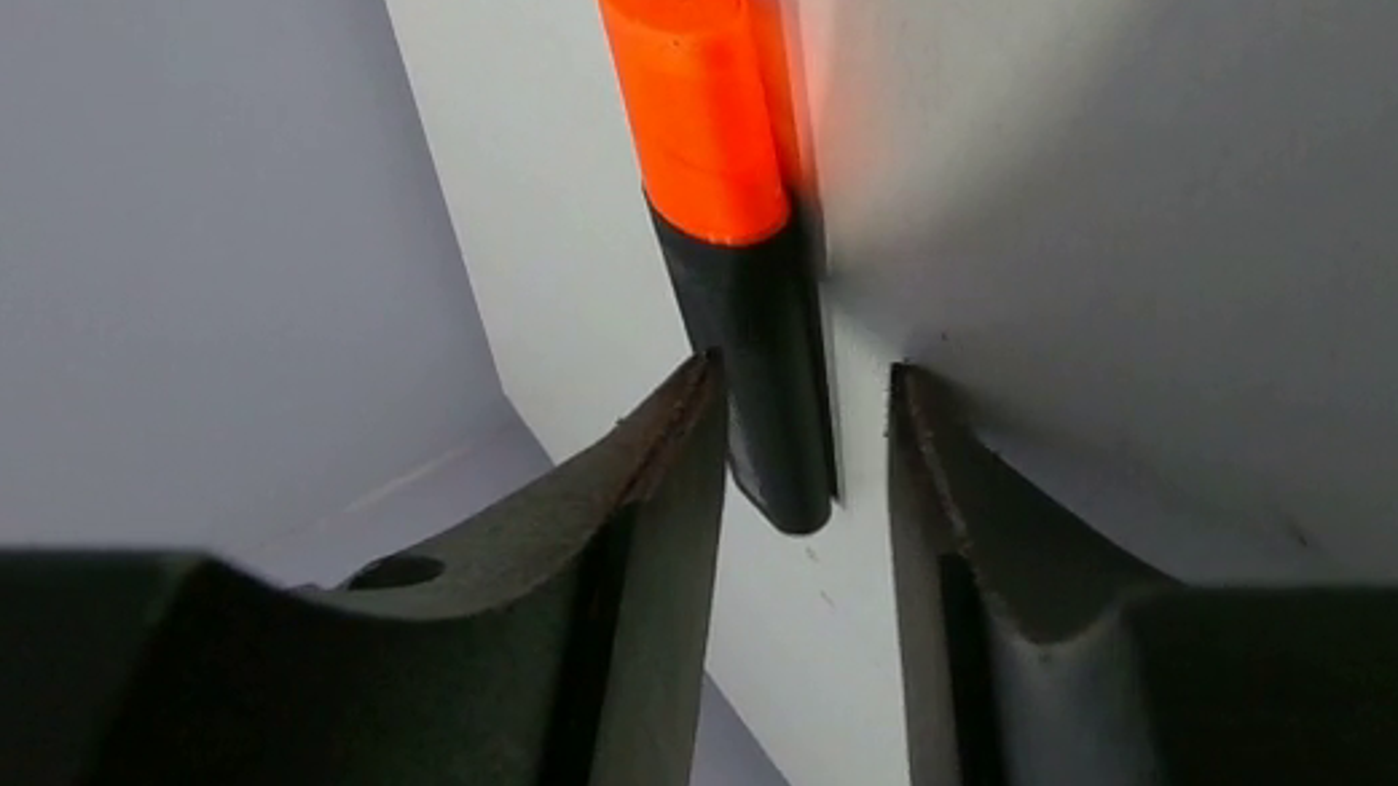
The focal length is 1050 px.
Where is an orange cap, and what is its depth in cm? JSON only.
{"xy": [674, 14], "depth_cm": 12.7}
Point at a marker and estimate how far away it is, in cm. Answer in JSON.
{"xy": [733, 248], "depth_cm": 14.6}
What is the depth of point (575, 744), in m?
0.067
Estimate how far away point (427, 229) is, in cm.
37.7
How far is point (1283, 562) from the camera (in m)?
0.108
